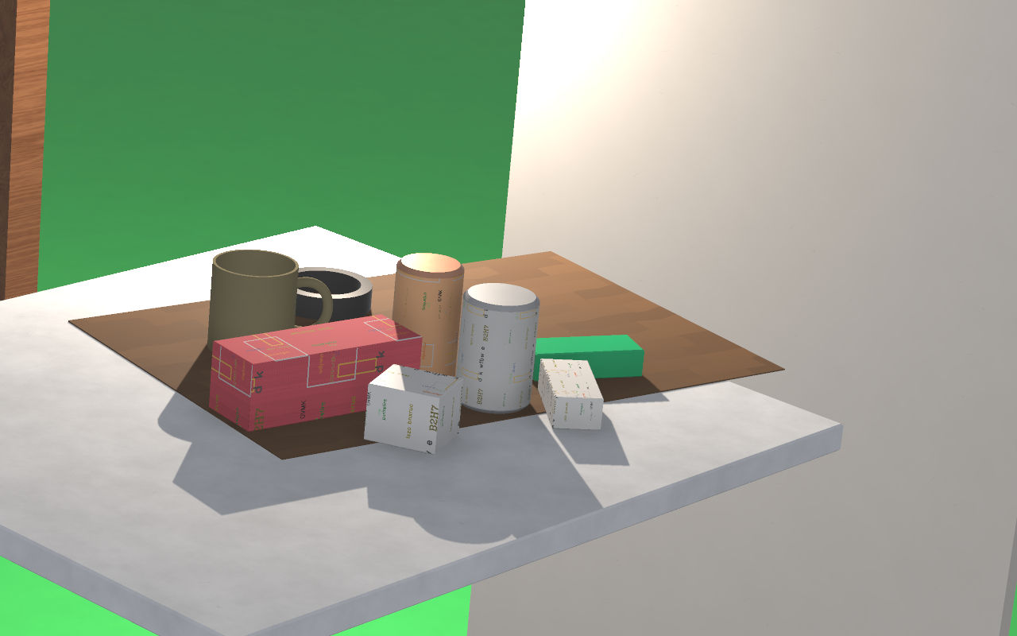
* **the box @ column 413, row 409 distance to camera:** 3.07 m
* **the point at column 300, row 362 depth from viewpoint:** 3.10 m
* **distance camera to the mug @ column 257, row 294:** 3.25 m
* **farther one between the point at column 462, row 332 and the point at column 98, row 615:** The point at column 98, row 615
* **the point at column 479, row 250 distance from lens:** 5.88 m
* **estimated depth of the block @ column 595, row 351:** 3.30 m
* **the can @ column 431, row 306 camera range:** 3.21 m
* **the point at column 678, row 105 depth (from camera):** 3.76 m
